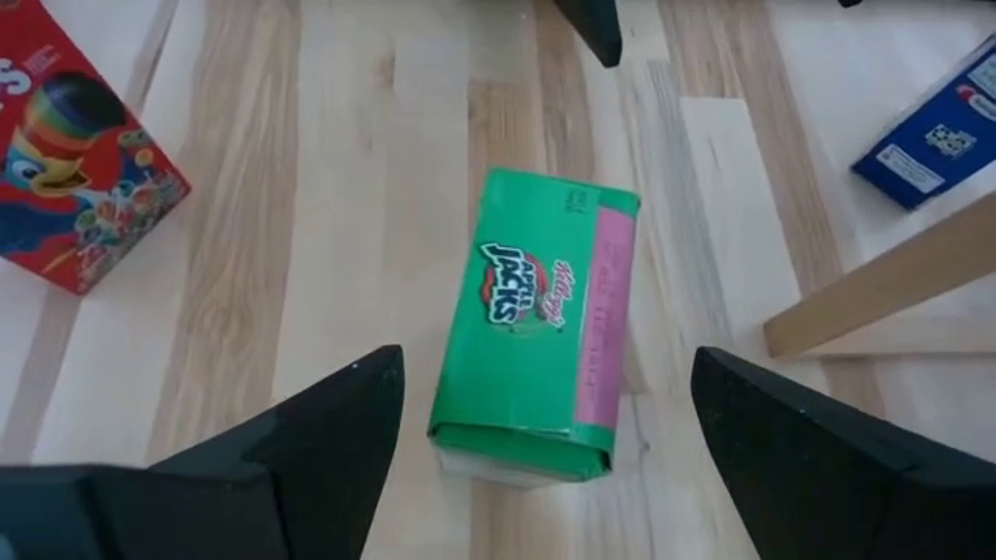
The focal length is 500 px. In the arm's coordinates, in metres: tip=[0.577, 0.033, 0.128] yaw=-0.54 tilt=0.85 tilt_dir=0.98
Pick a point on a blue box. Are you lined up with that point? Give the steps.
Blue box: pixel (936, 148)
Where the gripper would land if lowered straight down: (539, 393)
Gap right in the picture ~ 0.239 m
Gap up in the picture ~ 0.164 m
Picture right, in the arm's axes = (cos(yaw), sin(yaw)) = (cos(-0.54), sin(-0.54)) = (0.858, -0.514)
Picture up, in the arm's axes = (-sin(yaw), cos(yaw)) = (0.514, 0.858)
Move = gap right * picture right + gap up * picture up = 0.239 * (0.858, -0.514) + 0.164 * (0.514, 0.858) = (0.289, 0.018) m
New position = tip + move = (0.577, 0.033) + (0.289, 0.018) = (0.866, 0.051) m
Distance to move = sqrt(0.289**2 + 0.018**2) = 0.290 m
Lined up (within 0.02 m)? 0.290 >= 0.02, so no
